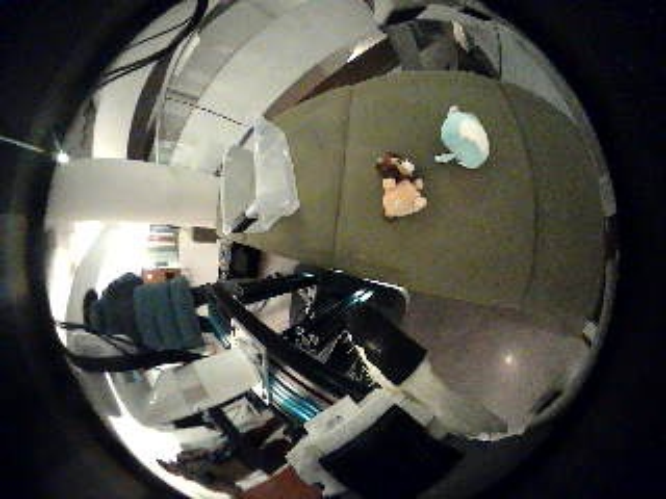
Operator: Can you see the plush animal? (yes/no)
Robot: Yes
